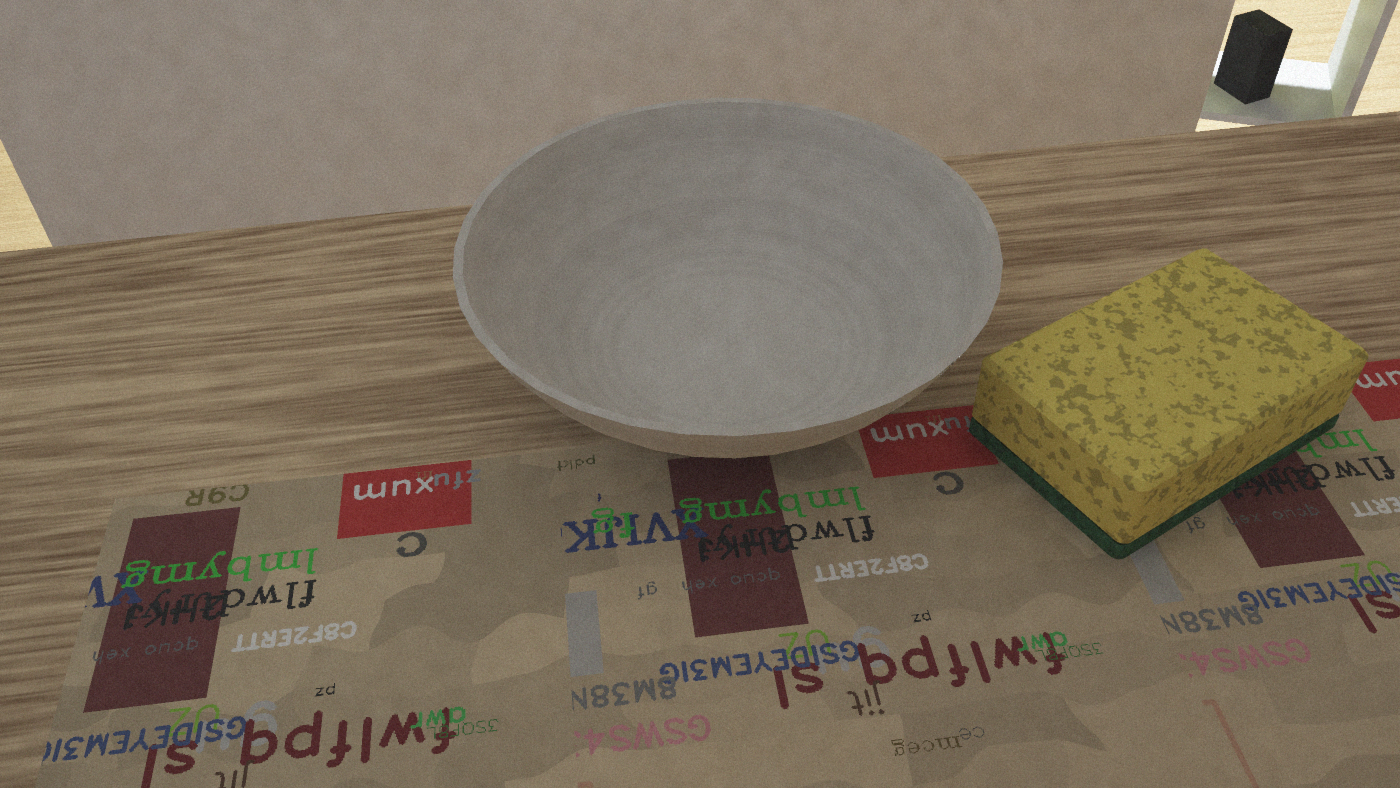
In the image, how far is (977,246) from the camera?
0.383 metres

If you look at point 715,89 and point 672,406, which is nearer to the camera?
point 672,406

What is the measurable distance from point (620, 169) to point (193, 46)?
390 millimetres

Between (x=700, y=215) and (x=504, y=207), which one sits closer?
(x=504, y=207)

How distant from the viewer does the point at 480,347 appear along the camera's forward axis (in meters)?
0.416

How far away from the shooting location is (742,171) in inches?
17.44

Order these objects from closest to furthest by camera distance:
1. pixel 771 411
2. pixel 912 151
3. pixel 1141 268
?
1. pixel 771 411
2. pixel 912 151
3. pixel 1141 268

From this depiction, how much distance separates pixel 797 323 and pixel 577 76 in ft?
1.277

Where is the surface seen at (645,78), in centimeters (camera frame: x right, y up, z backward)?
(-3.4, 19.6, -75.6)

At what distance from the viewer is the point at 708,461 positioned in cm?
37.6

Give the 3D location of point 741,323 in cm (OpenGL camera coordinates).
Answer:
(1.4, 2.4, -41.6)

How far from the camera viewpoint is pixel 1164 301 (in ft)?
1.239

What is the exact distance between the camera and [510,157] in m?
0.781

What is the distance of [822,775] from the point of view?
300 millimetres

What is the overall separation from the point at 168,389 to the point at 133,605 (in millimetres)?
89

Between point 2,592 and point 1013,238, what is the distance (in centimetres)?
35.2

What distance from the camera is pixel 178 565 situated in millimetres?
351
